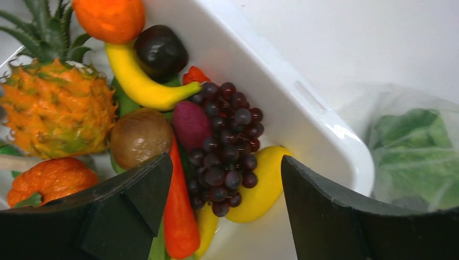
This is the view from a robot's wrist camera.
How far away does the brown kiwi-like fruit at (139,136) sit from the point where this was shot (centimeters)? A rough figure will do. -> The camera is separated from the brown kiwi-like fruit at (139,136) by 24 cm.
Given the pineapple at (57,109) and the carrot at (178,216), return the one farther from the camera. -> As for the pineapple at (57,109) and the carrot at (178,216), the farther away is the carrot.
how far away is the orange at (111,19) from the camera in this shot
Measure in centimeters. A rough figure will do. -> The distance between the lens and the orange at (111,19) is 24 cm.
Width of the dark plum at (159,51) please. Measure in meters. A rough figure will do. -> For the dark plum at (159,51), the width is 0.06 m.
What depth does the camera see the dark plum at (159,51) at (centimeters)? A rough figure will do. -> The range from the camera to the dark plum at (159,51) is 27 cm.
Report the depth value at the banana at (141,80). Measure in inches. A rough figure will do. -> The distance between the lens and the banana at (141,80) is 11 in.
